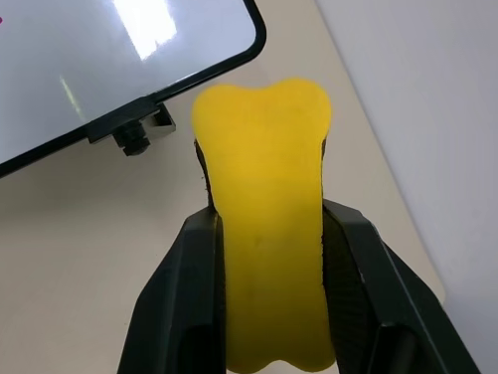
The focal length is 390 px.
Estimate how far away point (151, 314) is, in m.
0.06
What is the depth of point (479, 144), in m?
0.35
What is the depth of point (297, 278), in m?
0.08
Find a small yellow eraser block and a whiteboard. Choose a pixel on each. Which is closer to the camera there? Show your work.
Small yellow eraser block: pixel (260, 137), depth ≈ 8.9 cm
Whiteboard: pixel (42, 37), depth ≈ 16.5 cm
Depths: 8.9 < 16.5
Answer: small yellow eraser block
